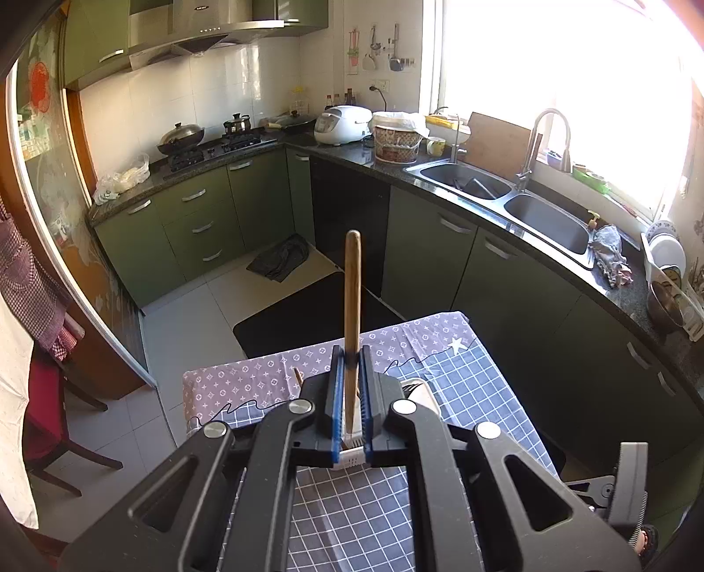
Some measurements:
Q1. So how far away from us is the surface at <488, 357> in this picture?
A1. 0.495 m.

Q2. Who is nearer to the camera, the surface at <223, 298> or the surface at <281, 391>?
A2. The surface at <281, 391>.

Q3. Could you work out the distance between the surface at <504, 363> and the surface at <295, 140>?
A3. 1.631 m.

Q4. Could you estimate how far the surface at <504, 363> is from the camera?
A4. 0.926 m.

